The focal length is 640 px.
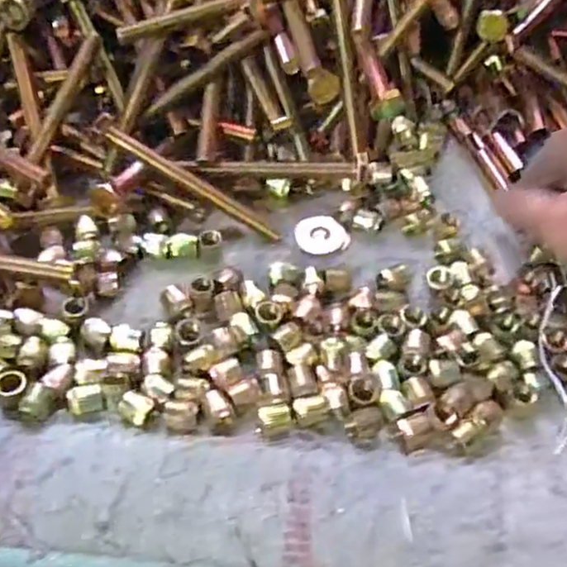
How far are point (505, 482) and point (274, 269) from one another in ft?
0.441

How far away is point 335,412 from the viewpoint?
10.53 inches

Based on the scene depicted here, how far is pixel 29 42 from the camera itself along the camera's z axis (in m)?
0.355

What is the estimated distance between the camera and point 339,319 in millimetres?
290

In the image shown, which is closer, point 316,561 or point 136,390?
point 316,561

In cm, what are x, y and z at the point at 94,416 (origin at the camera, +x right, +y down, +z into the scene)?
(-7.6, 5.4, 25.5)

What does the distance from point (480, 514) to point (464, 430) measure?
3.4 cm

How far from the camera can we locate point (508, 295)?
1.008 feet

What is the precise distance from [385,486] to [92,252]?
0.171 m

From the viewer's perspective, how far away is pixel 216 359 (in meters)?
0.273

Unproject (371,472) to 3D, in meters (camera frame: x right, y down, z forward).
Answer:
(0.034, 0.073, 0.250)

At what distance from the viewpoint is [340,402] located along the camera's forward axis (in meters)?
0.265

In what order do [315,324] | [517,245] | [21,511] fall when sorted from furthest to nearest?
[517,245]
[315,324]
[21,511]

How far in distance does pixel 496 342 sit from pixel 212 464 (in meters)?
0.136

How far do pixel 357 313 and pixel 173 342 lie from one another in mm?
84

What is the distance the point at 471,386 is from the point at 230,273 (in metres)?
0.118

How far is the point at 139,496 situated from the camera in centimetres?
23.8

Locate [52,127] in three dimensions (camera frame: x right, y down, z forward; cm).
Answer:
(-11.8, -8.0, 32.2)

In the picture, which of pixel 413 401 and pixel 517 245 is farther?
pixel 517 245

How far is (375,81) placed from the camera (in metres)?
0.335

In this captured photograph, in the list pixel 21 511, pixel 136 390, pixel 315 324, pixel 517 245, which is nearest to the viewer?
pixel 21 511

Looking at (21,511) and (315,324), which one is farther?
(315,324)

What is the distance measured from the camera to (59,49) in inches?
14.10
